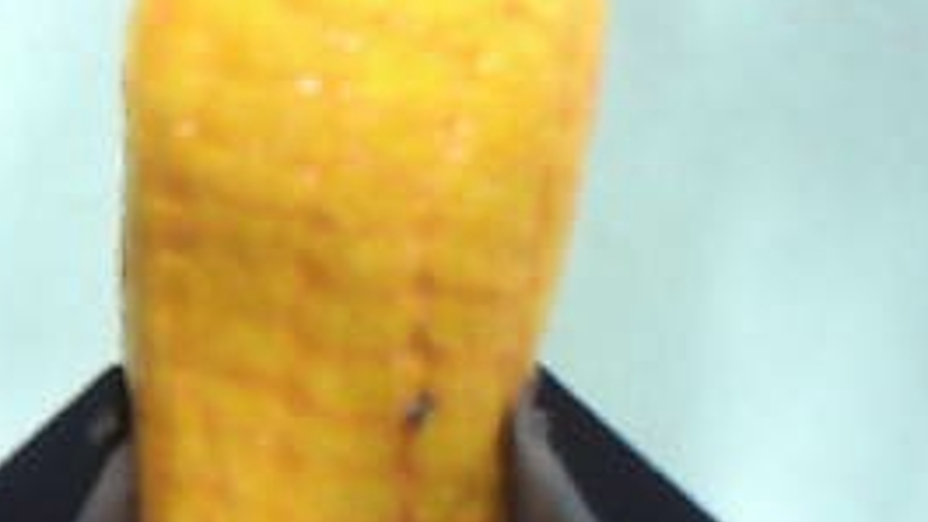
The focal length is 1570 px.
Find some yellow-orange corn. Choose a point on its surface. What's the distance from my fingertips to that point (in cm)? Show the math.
Where the fingertips would meet: at (320, 408), depth ≈ 13.4 cm
Yellow-orange corn: at (369, 22), depth ≈ 10.8 cm
Forward = object depth − fingertip depth = 10.8 − 13.4 = -2.6 cm
Right of the fingertips ≈ 0.3 cm
Down from the fingertips ≈ -3.1 cm
Straight-line distance = √(forward² + right² + down²) = √((-2.6)² + 0.3² + (-3.1)²) = 4.1 cm
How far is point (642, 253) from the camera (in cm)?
18.0
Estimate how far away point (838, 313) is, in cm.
18.0
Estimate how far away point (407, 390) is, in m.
0.11
